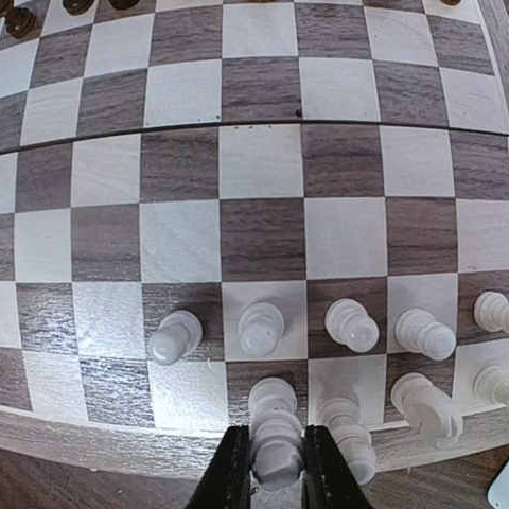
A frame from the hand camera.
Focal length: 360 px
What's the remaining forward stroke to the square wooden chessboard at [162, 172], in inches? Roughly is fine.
It's 3 in.
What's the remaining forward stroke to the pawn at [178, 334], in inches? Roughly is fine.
It's 1 in.
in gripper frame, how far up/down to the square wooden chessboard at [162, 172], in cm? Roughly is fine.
Move 6 cm up.
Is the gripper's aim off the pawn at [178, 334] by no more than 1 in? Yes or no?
No
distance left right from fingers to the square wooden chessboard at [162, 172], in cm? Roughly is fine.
Just about 4 cm to the left.
